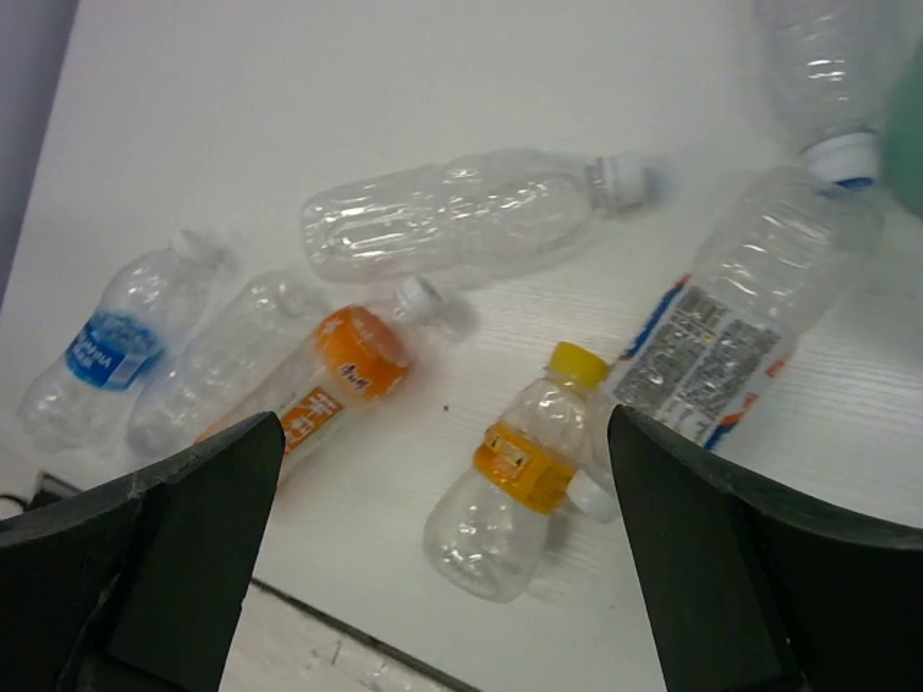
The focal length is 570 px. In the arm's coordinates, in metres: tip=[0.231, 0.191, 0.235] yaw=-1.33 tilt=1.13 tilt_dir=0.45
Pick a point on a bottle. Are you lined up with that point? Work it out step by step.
Bottle: pixel (485, 532)
Spot straight below the gripper: (592, 447)
Gap right in the picture ≈ -0.063 m
Gap up in the picture ≈ -0.045 m
Picture right, in the arm's axes = (cos(yaw), sin(yaw)) = (cos(-1.33), sin(-1.33)) = (0.238, -0.971)
Picture up, in the arm's axes = (-sin(yaw), cos(yaw)) = (0.971, 0.238)
Move = gap right × picture right + gap up × picture up = -0.063 × (0.238, -0.971) + (-0.045) × (0.971, 0.238) = (-0.059, 0.050) m
Target = tip + move = (0.231, 0.191) + (-0.059, 0.050) = (0.172, 0.241) m
Distance to move = √((-0.059)² + 0.050²) = 0.077 m
Lined up (within 0.02 m)? 0.077 ≥ 0.02, so no
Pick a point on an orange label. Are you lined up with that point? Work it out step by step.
Orange label: pixel (534, 476)
Spot straight below the gripper: (592, 447)
Gap right in the picture ≈ -0.028 m
Gap up in the picture ≈ -0.015 m
Picture right, in the arm's axes = (cos(yaw), sin(yaw)) = (cos(-1.33), sin(-1.33)) = (0.238, -0.971)
Picture up, in the arm's axes = (-sin(yaw), cos(yaw)) = (0.971, 0.238)
Move = gap right × picture right + gap up × picture up = -0.028 × (0.238, -0.971) + (-0.015) × (0.971, 0.238) = (-0.021, 0.024) m
Target = tip + move = (0.231, 0.191) + (-0.021, 0.024) = (0.210, 0.215) m
Distance to move = √((-0.021)² + 0.024²) = 0.032 m
Lined up (within 0.02 m)? 0.032 ≥ 0.02, so no
